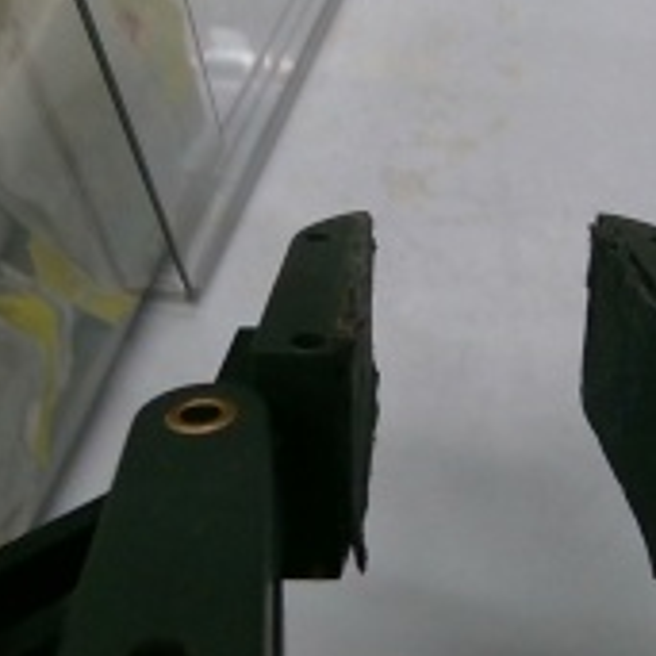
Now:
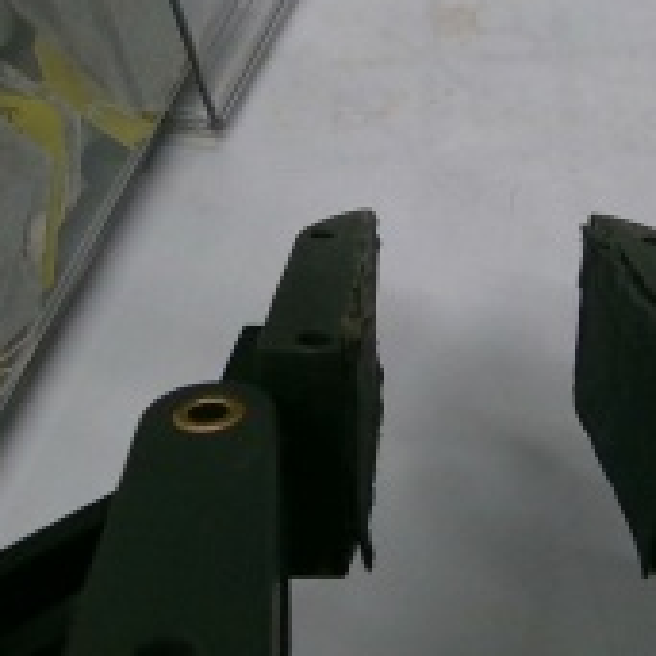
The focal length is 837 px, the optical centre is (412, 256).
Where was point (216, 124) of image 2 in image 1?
[192, 294]
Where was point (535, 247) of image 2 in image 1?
[485, 404]
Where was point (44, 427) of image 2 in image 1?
hidden
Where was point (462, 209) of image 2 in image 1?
[419, 369]
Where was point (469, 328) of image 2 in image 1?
[429, 485]
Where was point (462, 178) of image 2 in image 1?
[418, 339]
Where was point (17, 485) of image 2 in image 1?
out of view
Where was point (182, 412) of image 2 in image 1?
on the gripper
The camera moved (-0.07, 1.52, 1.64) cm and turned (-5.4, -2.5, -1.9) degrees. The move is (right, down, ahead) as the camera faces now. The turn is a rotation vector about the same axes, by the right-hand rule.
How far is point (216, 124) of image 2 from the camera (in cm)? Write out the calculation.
Match in image 1: (192, 294)
Lens distortion: small
Corrected for the turn = (192, 294) rotated by (5.4, 2.5, 1.9) degrees = (231, 208)
Shift in y = 208 − 124 = 84 px
Pixels from centre = 208 − 256 = -48 px
Depth = (focal length × move down − pixels from centre × move ahead) / shift = (837 × 1.52 − (-48) × 1.64) / 84 = (1272.24 − (-78.72)) / 84 = 1350.96 / 84 = 16.1 cm
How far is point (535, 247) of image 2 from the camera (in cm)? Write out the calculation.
Match in image 1: (485, 404)
Lens distortion: small
Corrected for the turn = (485, 404) rotated by (5.4, 2.5, 1.9) degrees = (517, 327)
Shift in y = 327 − 247 = 80 px
Pixels from centre = 327 − 256 = 71 px
Depth = (focal length × move down − pixels from centre × move ahead) / shift = (837 × 1.52 − 71 × 1.64) / 80 = (1272.24 − 116.44) / 80 = 1155.8 / 80 = 14.4 cm
